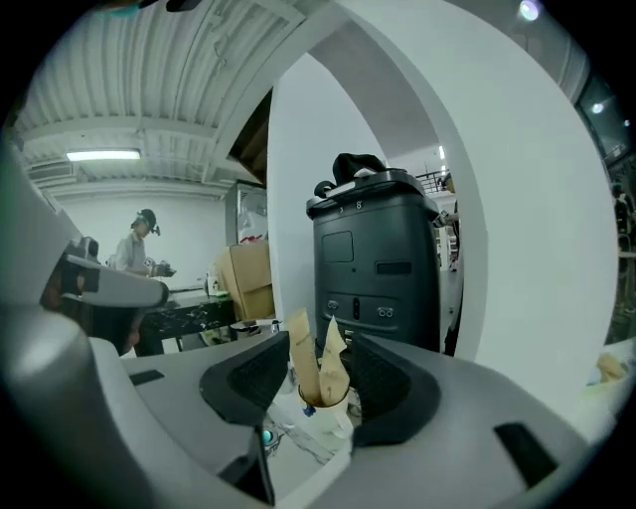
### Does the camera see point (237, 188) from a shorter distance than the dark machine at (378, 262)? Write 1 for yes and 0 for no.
0

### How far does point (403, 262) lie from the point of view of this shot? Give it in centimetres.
45.8 cm.

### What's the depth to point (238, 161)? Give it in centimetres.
Close to 190.9 cm.

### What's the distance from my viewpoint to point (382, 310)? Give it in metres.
Approximately 0.496 m.

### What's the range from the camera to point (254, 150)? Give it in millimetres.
It's about 1769 mm away.

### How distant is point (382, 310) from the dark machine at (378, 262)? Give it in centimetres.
About 17.2 cm.

